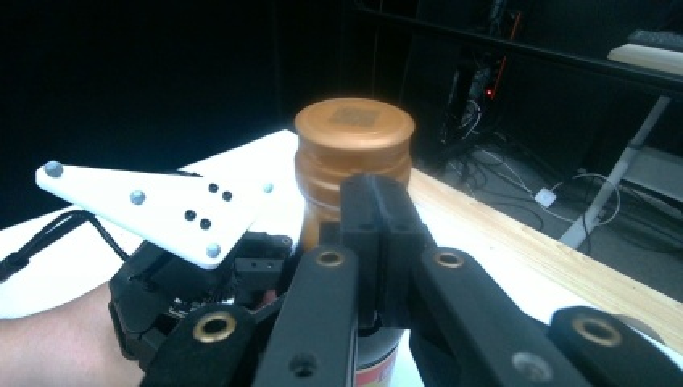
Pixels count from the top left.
In this image, the depth of pixel x=60, y=173 is roughly 4.7 inches.
From where the picture was taken, pixel x=587, y=60 is about 33.4 inches away.
From the viewpoint of this photo, pixel x=583, y=112 is 55.6 inches away.
The distance between the lens and pixel x=206, y=18 is 32.6 inches.
